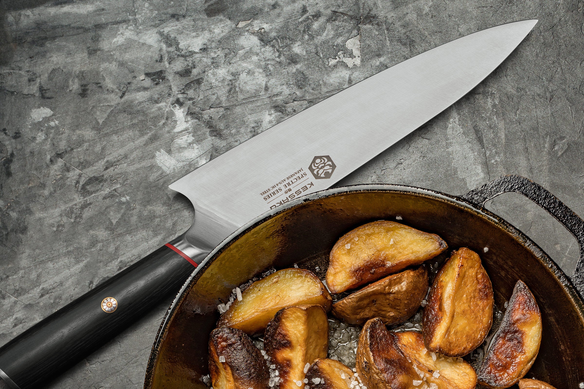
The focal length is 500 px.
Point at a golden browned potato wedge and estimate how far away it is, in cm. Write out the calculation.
Position in the image: (378, 253)
Endpoints: (326, 270), (437, 235)
Size in the image = √((437 − 326)² + (270 − 235)²) = 116 px
Real size ≈ 5.6 cm
Depth = focal length × real size / size in the image = 500 × 5.6 / 116 = 24.1 cm
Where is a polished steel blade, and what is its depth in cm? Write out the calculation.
Position in the image: (339, 130)
Endpoints: (196, 212), (535, 22)
Size in the image = √((535 − 196)² + (212 − 22)²) = 389 px
Real size ≈ 22.3 cm
Depth = focal length × real size / size in the image = 500 × 22.3 / 389 = 28.7 cm
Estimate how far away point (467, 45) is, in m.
0.292
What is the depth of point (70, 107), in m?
0.312
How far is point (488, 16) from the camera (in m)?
0.313
